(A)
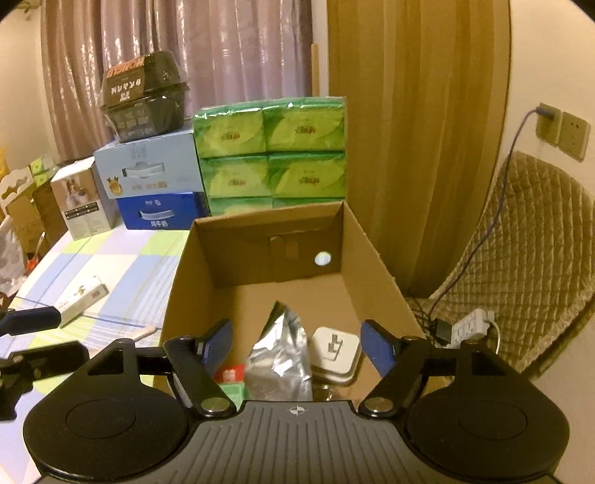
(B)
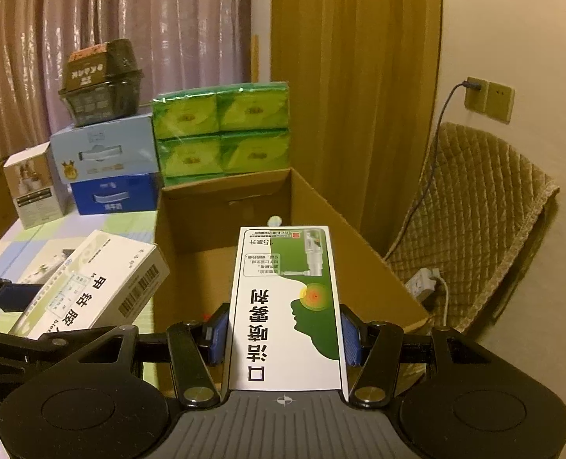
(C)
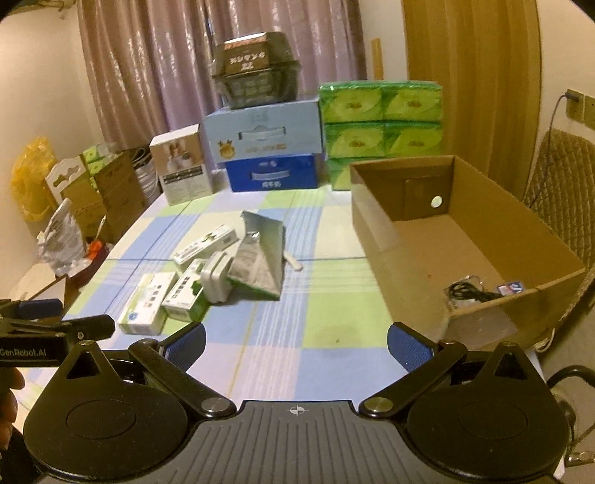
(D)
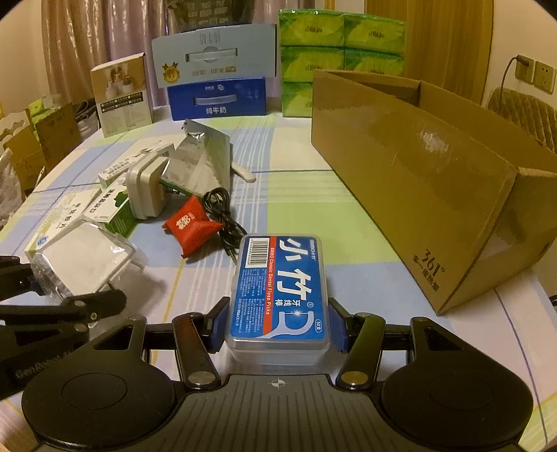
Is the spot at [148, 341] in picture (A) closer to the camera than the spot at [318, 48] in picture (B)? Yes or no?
Yes.
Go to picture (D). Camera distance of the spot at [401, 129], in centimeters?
17.5
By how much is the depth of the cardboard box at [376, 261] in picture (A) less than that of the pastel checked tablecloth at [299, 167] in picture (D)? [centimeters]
6.4
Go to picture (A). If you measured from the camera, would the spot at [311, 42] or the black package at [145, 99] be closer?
black package at [145, 99]
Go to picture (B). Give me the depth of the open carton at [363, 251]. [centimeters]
29.2
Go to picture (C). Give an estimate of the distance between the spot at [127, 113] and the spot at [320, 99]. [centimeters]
167.6
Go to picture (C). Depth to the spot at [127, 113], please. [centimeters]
146.0
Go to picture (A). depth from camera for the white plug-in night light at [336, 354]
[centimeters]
29.4
